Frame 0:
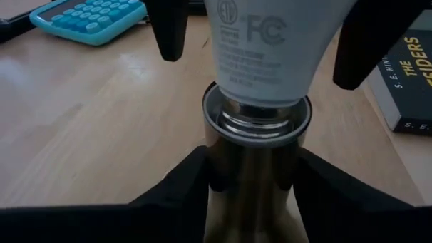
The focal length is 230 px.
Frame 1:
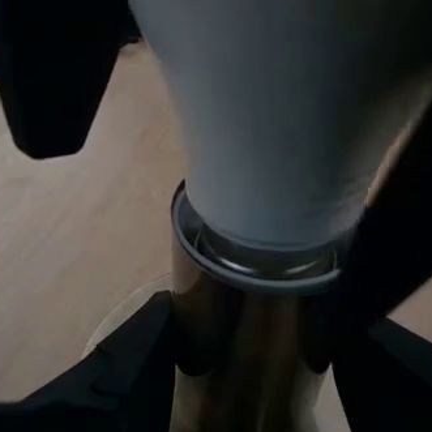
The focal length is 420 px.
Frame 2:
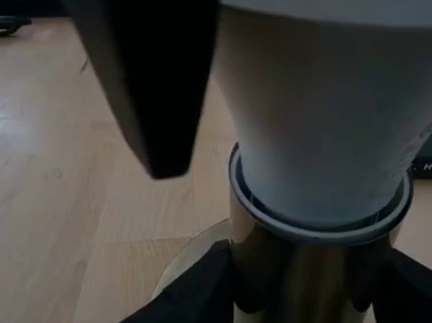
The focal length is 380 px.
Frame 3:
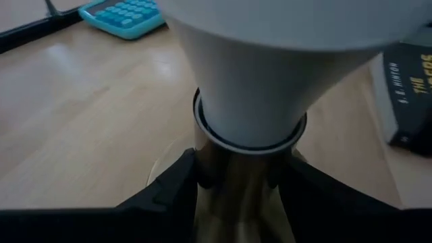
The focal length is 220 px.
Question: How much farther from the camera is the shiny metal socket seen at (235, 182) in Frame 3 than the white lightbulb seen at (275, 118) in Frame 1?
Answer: 2.9 cm

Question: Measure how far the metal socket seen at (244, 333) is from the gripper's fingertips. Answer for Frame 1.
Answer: about 2.9 cm

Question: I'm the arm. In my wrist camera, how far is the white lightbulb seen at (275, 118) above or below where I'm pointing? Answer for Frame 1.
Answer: up: 5.1 cm

